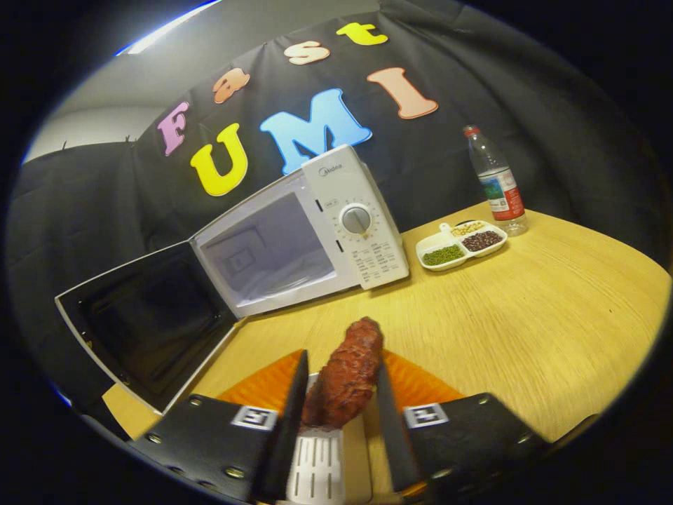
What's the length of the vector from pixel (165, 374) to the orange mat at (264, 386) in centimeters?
Roughly 28.4 centimeters.

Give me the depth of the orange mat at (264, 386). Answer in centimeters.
I'd say 8.9 centimeters.

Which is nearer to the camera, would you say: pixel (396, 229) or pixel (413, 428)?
Pixel (413, 428), by the look of it.

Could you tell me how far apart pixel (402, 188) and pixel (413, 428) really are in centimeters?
I get 70.4 centimeters.

